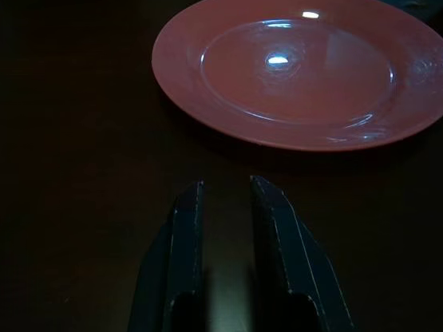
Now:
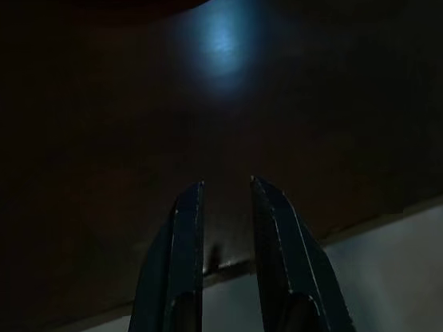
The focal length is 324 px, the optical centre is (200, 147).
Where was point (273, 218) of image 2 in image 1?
on the gripper
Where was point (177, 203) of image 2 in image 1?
on the gripper
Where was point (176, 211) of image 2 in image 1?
on the gripper
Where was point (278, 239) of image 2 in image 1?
on the gripper
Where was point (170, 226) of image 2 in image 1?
on the gripper
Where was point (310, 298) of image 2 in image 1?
on the gripper
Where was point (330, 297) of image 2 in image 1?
on the gripper
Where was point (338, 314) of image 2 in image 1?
on the gripper
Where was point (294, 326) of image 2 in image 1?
on the gripper
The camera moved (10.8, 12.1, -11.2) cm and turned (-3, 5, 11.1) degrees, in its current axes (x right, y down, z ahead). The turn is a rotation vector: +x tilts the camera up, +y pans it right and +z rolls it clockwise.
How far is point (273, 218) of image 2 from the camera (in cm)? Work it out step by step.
Match in image 1: it moves with the camera, so can't triangulate
Estimated depth ≈ 8.1 cm
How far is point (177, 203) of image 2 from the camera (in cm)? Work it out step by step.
Match in image 1: it moves with the camera, so can't triangulate
Estimated depth ≈ 8.4 cm
